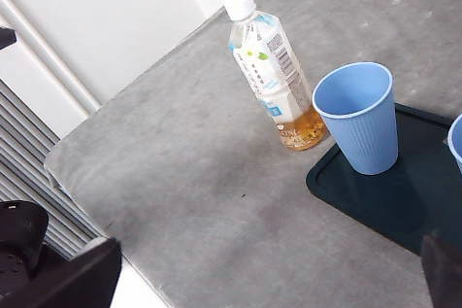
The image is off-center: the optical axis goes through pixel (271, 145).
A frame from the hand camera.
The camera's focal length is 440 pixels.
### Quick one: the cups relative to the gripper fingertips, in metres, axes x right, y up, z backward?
(0.082, 0.057, -0.297)

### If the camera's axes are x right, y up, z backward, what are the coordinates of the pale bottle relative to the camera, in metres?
(0.002, 0.080, -0.495)

